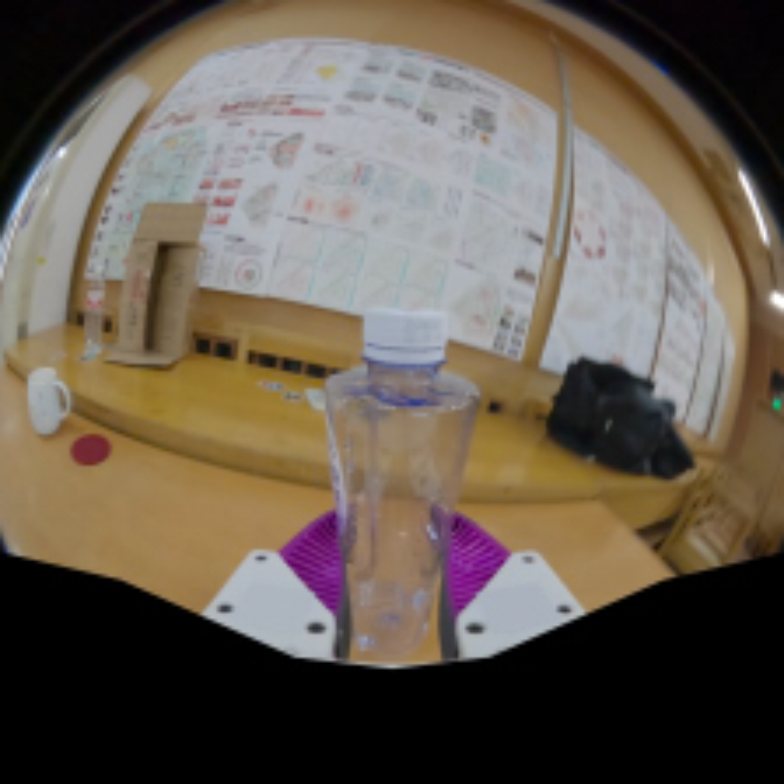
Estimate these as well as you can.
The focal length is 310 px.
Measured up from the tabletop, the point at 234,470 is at 0.0 in.
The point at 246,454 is 1.3 in above the tabletop.
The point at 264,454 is 1.5 in above the tabletop.
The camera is 11.1 in above the tabletop.
